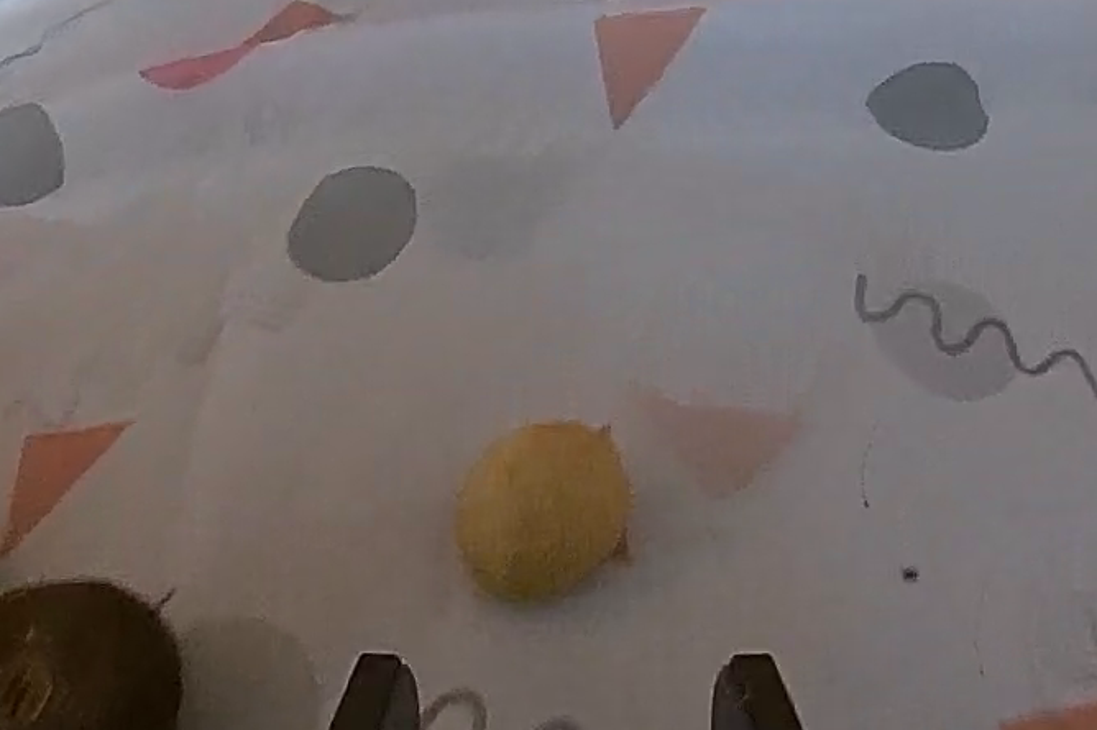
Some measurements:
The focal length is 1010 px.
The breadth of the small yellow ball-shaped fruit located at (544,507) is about 1 inch.
